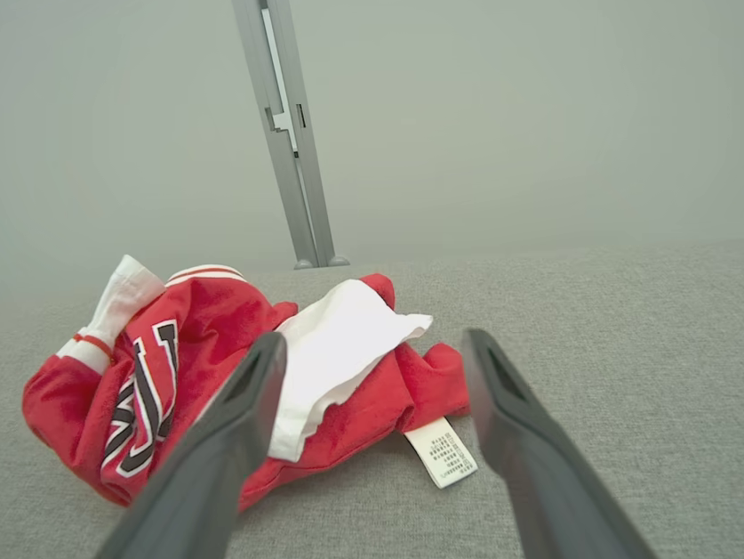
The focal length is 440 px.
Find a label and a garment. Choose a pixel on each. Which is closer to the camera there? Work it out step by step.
Label: at (443, 451), depth ~ 21.5 cm
Garment: at (206, 346), depth ~ 25.0 cm
Compare the depths: 21.5 < 25.0
Closer to the camera: label
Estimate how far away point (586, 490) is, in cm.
6.5
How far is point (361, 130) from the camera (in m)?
0.68
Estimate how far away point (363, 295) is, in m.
0.27
